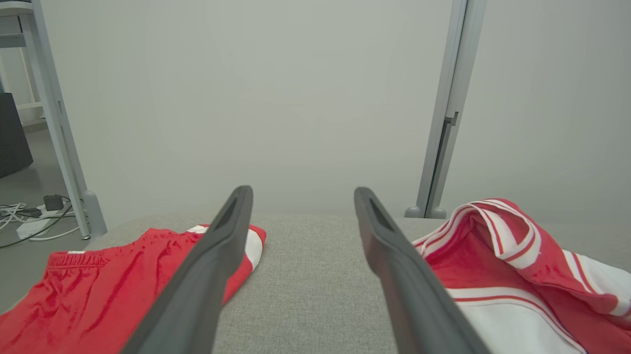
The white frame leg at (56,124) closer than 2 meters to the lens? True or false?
true
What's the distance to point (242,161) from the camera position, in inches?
29 inches.
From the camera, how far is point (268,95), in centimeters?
That's 67 centimeters.
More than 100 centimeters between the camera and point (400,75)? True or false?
false
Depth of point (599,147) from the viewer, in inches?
Approximately 26 inches.
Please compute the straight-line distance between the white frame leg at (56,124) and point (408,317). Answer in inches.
It's about 43 inches.
